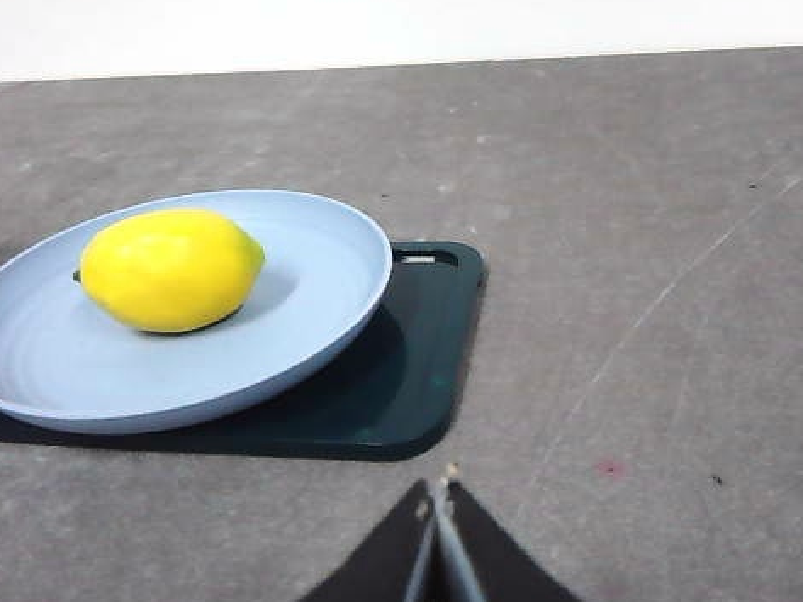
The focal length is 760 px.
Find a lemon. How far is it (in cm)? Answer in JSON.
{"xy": [175, 268], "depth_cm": 33.1}
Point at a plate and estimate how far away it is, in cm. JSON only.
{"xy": [33, 346], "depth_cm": 35.7}
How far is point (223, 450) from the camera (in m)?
0.305
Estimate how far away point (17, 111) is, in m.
0.701
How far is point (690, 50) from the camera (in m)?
0.681
